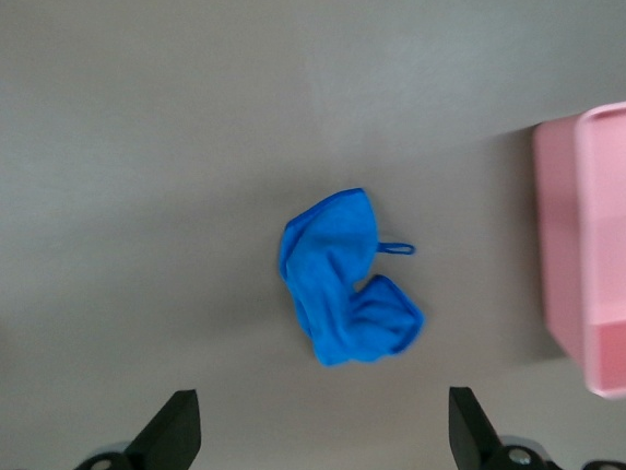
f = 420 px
- Considering only the vertical axis of the image, is the cloth at (331,245) down or up from the pink bin at (617,164)?
= down
- Horizontally in the image, is the pink bin at (617,164) on the left or the right of the cloth at (331,245)?
= right
